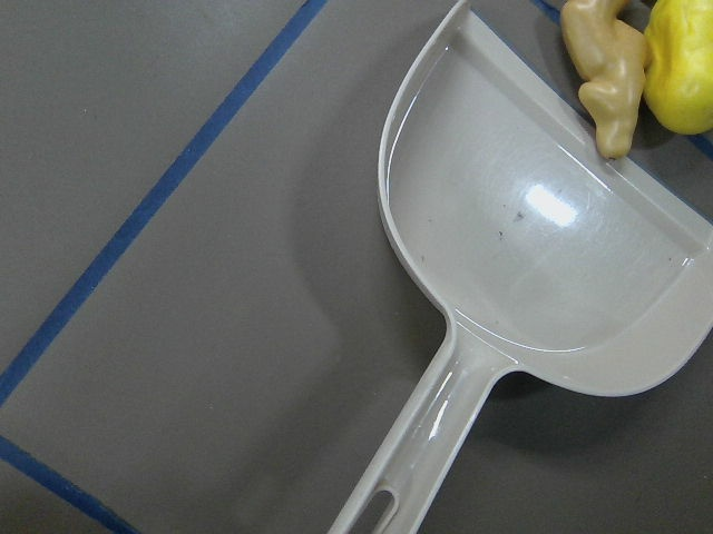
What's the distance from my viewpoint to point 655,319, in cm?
32.4 cm or so.
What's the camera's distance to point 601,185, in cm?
It's 32.8 cm away.
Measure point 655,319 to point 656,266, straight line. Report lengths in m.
It comes to 0.035 m.
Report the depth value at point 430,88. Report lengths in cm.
That's 31.3 cm.
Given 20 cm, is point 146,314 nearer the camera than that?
no
